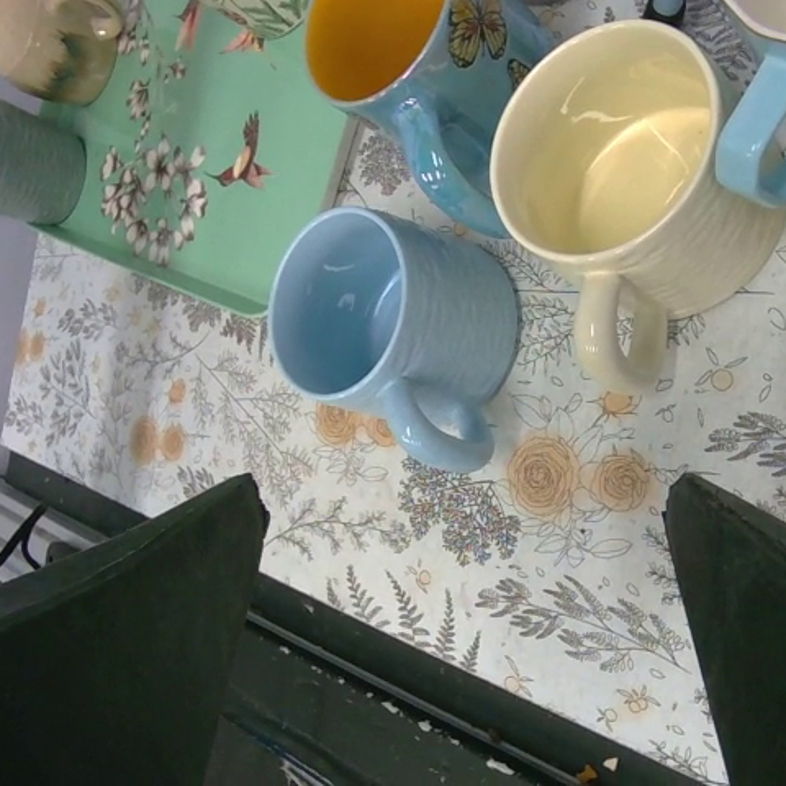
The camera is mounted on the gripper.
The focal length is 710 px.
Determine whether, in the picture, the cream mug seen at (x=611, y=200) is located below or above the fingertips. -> In the picture, the cream mug seen at (x=611, y=200) is above the fingertips.
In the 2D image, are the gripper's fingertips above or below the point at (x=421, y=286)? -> The gripper's fingertips appear below the point at (x=421, y=286) in the 2D image.
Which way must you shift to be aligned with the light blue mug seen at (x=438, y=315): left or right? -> Confirmed: left.
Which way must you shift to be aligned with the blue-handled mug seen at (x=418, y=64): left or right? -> Confirmed: left.
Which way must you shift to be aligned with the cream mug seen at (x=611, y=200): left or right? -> Confirmed: right.
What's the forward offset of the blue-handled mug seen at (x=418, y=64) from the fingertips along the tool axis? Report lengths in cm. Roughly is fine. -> About 19 centimeters.
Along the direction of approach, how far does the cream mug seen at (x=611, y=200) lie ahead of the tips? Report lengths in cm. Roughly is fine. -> I'd say 21 centimeters.
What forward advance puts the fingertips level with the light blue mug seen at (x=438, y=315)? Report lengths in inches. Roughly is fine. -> 6 inches.
